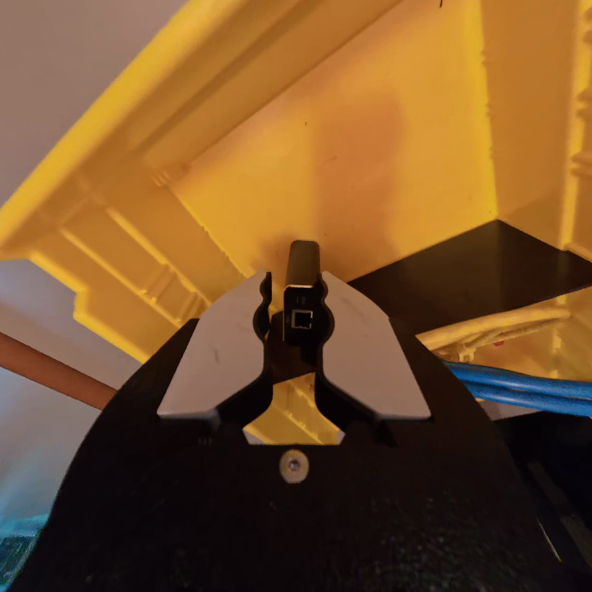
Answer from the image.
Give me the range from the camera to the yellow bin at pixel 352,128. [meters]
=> That's 0.14 meters.
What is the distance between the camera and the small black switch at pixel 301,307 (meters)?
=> 0.13 meters.
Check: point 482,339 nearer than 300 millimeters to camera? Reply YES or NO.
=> YES.
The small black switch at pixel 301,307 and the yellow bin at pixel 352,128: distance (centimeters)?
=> Just about 11 centimeters.
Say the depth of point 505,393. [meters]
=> Point 505,393 sits about 0.10 meters away.
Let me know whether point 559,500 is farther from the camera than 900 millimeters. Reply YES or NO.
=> NO.
